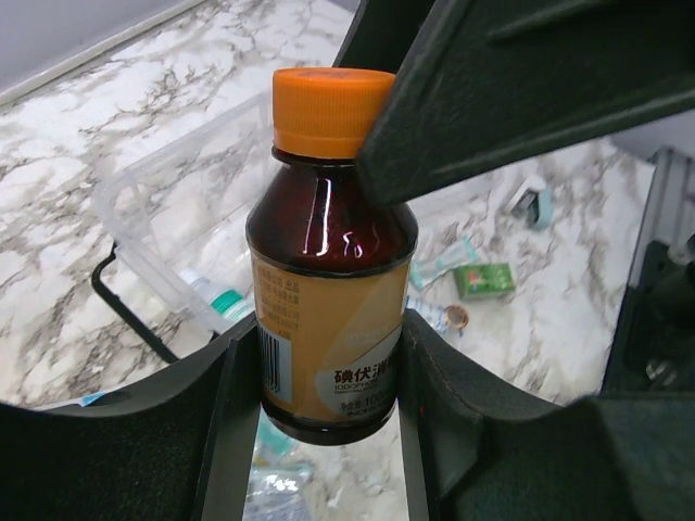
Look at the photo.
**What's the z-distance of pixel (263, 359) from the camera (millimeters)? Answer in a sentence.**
Pixel (263, 359) sits 122mm from the camera.

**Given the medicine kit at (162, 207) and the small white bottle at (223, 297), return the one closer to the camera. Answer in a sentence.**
Of the small white bottle at (223, 297) and the medicine kit at (162, 207), the one nearer the lens is the small white bottle.

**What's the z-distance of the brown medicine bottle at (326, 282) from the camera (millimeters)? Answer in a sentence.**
Measured from the camera, the brown medicine bottle at (326, 282) is 97mm away.

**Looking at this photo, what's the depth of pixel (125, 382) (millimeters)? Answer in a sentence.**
The camera is separated from pixel (125, 382) by 350mm.

